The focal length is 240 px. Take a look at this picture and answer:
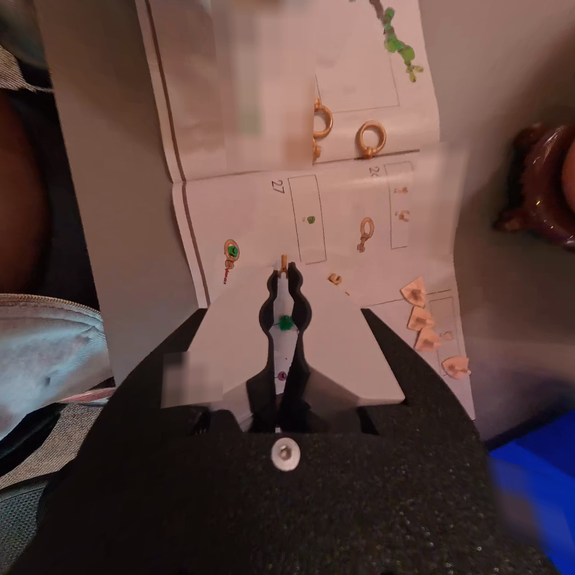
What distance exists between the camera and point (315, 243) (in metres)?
0.158

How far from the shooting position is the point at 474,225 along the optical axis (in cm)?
16.9

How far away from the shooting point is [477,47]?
16.4 cm

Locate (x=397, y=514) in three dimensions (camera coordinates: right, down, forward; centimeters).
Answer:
(1.9, 3.9, 4.2)

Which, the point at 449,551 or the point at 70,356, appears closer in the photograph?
the point at 449,551

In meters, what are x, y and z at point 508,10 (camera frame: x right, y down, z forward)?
(0.151, -0.189, 0.165)

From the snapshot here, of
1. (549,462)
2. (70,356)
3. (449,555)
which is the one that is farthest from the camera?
(70,356)

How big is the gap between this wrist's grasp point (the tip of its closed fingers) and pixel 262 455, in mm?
104

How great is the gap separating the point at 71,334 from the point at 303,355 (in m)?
0.227

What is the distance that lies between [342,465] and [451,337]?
0.531 ft

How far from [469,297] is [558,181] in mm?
83

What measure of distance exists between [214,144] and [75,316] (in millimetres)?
176

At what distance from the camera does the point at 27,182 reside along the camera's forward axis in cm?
17.5

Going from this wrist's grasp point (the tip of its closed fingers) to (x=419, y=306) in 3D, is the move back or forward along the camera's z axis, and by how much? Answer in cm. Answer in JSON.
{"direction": "forward", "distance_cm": 2.4}

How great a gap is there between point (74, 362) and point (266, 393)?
24.4 cm

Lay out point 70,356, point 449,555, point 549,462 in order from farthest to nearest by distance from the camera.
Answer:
point 70,356, point 549,462, point 449,555

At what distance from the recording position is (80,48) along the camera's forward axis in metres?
0.138

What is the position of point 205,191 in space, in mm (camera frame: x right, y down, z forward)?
(-51, -59, 148)

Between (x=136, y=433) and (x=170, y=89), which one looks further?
(x=170, y=89)

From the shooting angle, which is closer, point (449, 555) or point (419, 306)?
point (449, 555)

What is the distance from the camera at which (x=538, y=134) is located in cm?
15.4

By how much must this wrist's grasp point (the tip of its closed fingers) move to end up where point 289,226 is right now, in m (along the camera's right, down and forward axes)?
(0.003, -0.029, 0.012)

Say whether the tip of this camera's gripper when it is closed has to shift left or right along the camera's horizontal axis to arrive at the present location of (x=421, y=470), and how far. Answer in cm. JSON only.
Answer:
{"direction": "right", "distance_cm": 2.8}

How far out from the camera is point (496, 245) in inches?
6.76

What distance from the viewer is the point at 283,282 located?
15.7 cm

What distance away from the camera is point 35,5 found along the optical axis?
0.134 metres
